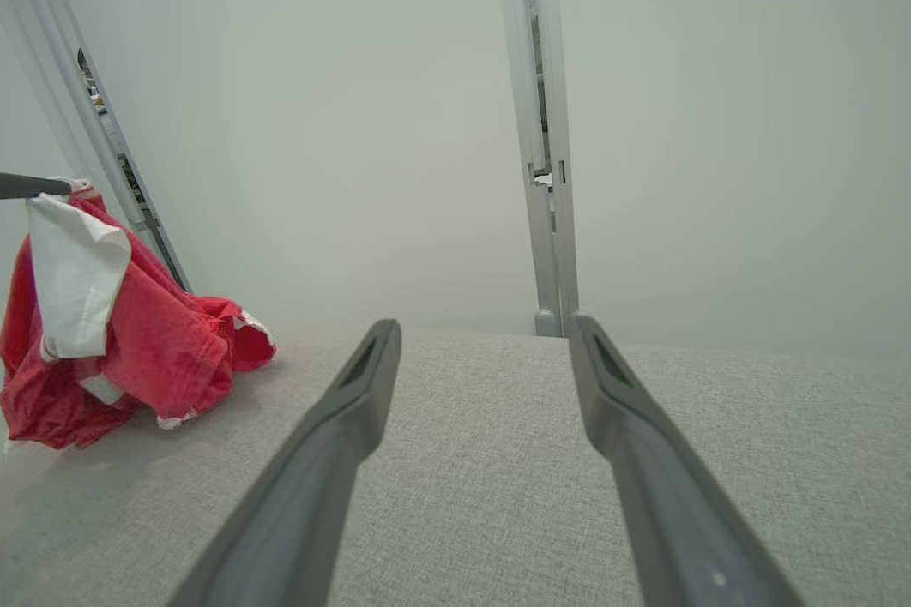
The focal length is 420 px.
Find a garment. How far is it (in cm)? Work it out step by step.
Pixel: (113, 342)
Opposite edges: (20, 439), (161, 265)
Size in the image = √((161 − 20)² + (439 − 265)²) = 224 px
Actual size ≈ 19.7 cm
Distance from the camera = focal length × actual size ÷ size in the image = 420 × 19.7 ÷ 224 = 36.9 cm
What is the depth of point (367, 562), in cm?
23.7
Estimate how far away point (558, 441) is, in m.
0.295
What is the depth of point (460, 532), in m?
0.244
